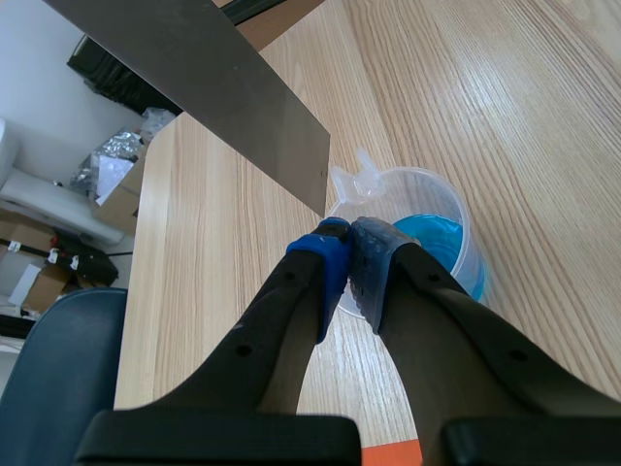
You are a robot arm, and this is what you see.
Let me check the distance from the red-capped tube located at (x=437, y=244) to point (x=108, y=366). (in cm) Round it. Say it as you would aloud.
not in frame
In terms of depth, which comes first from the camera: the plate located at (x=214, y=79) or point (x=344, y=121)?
the plate located at (x=214, y=79)
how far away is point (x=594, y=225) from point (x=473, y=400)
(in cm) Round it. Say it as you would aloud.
twenty-three centimetres
